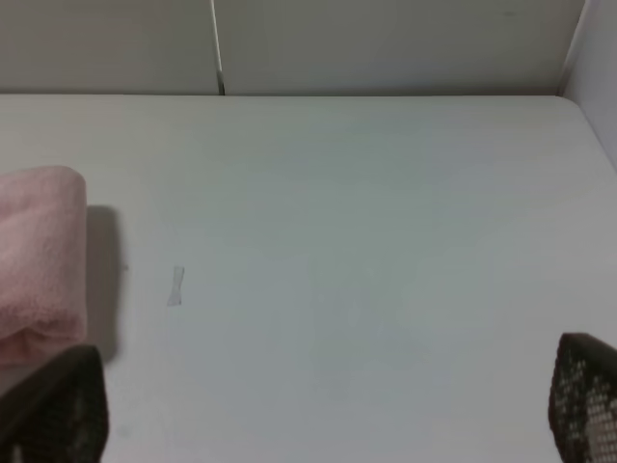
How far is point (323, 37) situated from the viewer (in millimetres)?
629

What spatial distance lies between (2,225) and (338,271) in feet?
0.847

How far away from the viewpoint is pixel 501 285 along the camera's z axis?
48.7cm

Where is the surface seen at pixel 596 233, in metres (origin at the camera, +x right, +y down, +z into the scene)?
(0.254, 0.000, 0.528)

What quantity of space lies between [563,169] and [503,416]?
28.7 cm

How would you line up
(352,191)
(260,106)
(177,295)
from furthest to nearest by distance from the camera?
1. (260,106)
2. (352,191)
3. (177,295)

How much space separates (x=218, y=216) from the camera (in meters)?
0.540

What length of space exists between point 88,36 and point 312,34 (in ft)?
0.776

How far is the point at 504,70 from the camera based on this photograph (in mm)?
662

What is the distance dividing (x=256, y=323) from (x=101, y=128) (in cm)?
30.6

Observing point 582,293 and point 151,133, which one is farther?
point 151,133

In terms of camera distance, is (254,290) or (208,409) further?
(254,290)

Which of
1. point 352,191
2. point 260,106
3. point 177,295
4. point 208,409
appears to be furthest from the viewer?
point 260,106

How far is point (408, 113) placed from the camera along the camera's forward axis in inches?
25.65

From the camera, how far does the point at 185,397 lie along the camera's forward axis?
41.6 centimetres

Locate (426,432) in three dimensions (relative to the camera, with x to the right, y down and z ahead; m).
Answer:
(0.079, 0.134, 0.399)

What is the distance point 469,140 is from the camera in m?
0.619

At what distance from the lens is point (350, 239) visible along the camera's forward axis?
0.521 m

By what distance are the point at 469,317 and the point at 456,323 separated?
12 mm

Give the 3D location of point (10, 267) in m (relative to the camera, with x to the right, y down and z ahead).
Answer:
(-0.199, 0.023, 0.393)

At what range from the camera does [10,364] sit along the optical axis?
41.2cm

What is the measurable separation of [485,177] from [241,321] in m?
0.284
